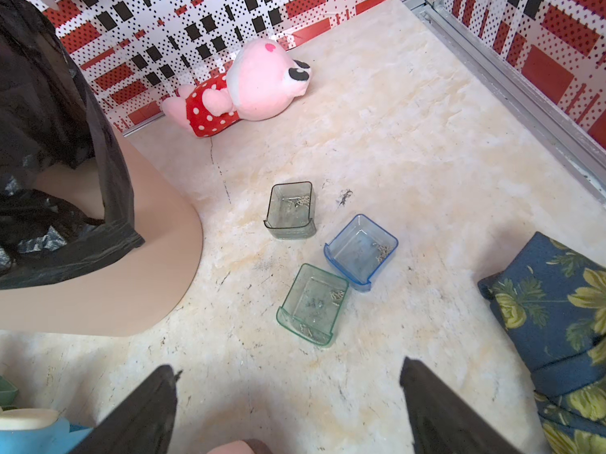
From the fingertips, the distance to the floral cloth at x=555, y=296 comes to 8.4 inches.
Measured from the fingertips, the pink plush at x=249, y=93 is 13.4 inches away.
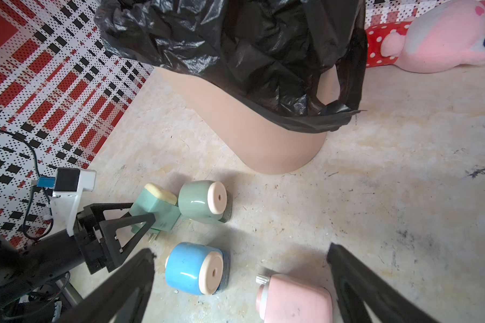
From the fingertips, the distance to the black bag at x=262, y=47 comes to 5.4 inches.
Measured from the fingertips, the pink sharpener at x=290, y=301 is 5.6 inches away.
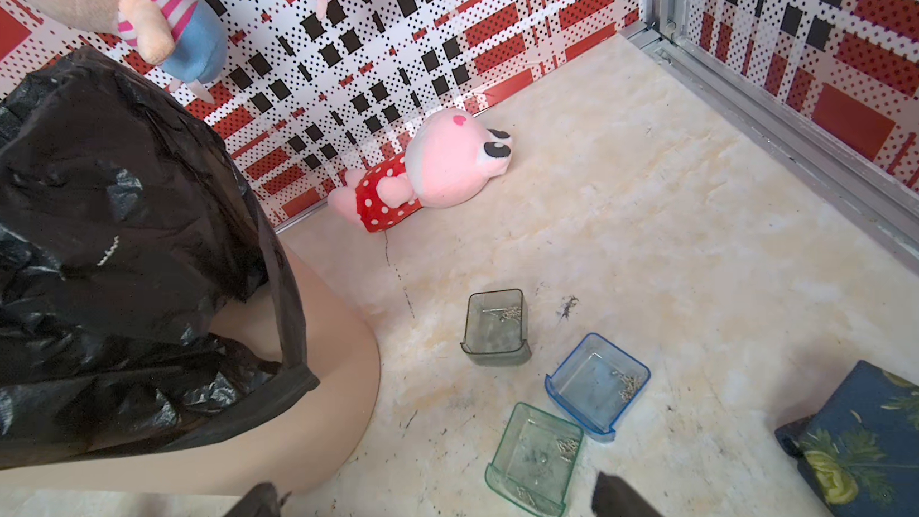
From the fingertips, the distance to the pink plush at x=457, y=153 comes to 13.5 inches.
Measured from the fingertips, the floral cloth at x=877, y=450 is 9.5 inches away.
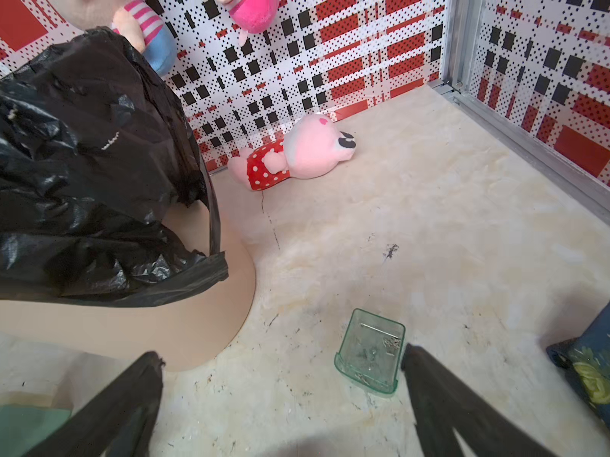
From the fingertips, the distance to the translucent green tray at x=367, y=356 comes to 8.4 inches.
